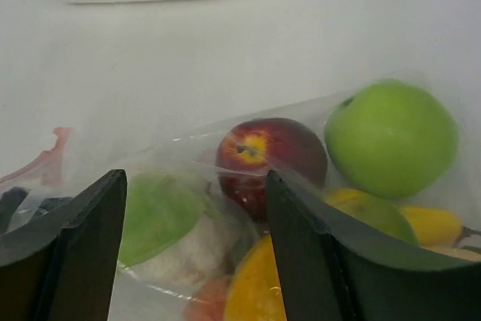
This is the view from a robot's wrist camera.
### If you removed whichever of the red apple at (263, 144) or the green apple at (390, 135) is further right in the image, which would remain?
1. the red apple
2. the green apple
1

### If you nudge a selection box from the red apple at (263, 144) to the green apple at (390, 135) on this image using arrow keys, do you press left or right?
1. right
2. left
1

